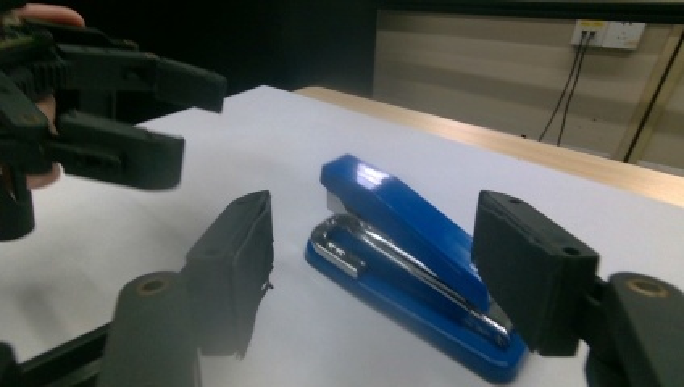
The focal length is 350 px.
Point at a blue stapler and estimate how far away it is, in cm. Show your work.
Position in the image: (387, 247)
Edge pixels: (389, 315), (451, 223)
Span in pixels = sqrt((451 - 389)**2 + (315 - 223)**2) = 111 px
Physical span ~ 5.8 cm
Distance from the camera = focal length * physical span / span in pixels = 350 * 5.8 / 111 = 18.3 cm
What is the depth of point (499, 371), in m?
0.151
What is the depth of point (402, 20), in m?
1.435
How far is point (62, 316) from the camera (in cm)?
19.4
